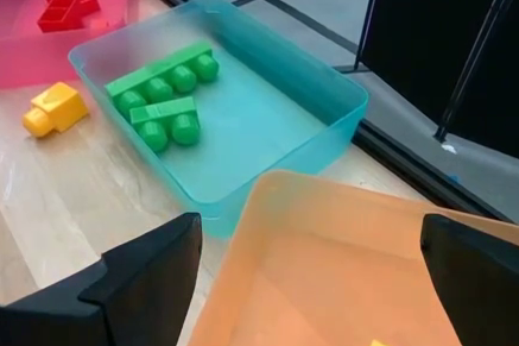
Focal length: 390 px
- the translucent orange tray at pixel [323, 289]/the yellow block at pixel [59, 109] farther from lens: yellow block
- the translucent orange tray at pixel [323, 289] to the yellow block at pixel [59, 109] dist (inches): 12.4
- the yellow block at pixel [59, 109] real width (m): 0.042
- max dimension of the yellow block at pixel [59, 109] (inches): 2.4
